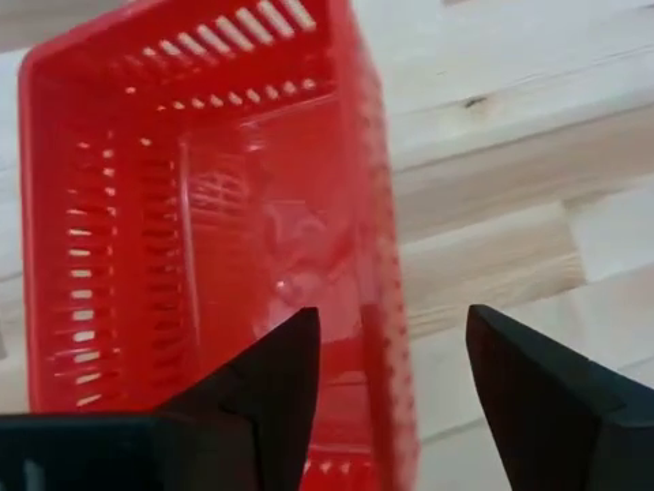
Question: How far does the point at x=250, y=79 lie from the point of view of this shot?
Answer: It's 6.6 inches away.

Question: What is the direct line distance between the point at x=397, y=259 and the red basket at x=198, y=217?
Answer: It's about 3.6 inches.

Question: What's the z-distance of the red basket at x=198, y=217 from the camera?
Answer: About 7.6 inches.

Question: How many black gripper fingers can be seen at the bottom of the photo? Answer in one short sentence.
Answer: There are two black gripper fingers.

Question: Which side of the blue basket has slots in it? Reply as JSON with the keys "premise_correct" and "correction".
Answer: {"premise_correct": false, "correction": "The basket is red, not blue."}

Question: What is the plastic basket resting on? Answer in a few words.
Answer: A light wooden surface.

